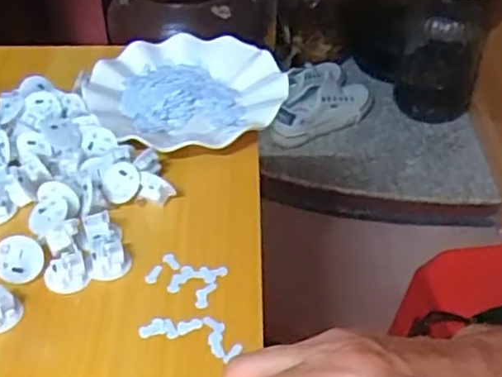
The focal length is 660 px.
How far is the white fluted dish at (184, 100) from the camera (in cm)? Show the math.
Opposite edges: (80, 94), (289, 82)
Physical size ≈ 19.7 cm
Size in pixels = √((289 - 80)² + (94 - 82)²) = 209 px
Distance = focal length × physical size / size in pixels = 660 × 19.7 / 209 = 62.2 cm
